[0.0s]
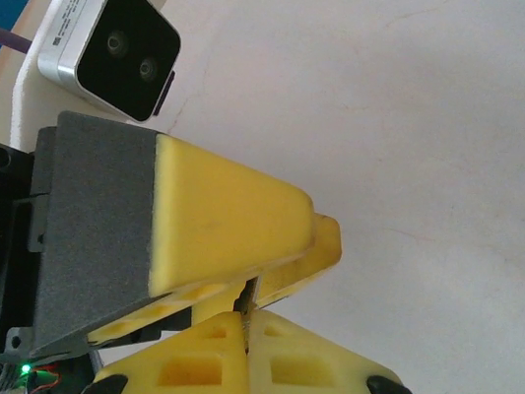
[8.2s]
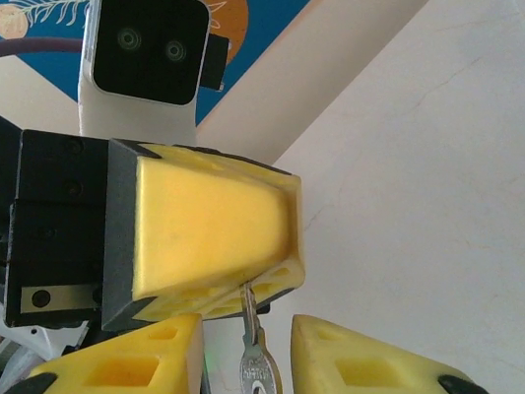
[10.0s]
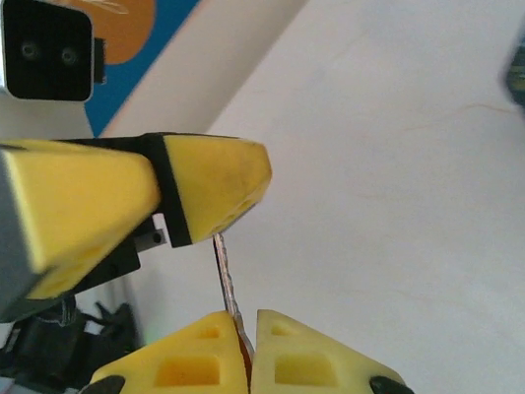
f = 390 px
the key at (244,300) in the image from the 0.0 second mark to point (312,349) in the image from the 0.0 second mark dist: 0.027 meters
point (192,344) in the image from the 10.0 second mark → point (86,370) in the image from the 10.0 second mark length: 0.422 meters
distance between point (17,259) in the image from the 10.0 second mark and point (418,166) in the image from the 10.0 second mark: 0.309 meters
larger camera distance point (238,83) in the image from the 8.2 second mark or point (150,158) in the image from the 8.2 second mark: point (238,83) in the image from the 8.2 second mark
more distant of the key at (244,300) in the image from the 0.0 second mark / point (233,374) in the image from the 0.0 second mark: the key at (244,300) in the image from the 0.0 second mark
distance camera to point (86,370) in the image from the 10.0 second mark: 0.418 meters
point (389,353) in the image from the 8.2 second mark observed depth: 0.073 meters
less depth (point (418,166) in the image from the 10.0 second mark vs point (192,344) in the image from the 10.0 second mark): point (192,344) in the image from the 10.0 second mark
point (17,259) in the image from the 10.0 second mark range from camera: 0.101 meters
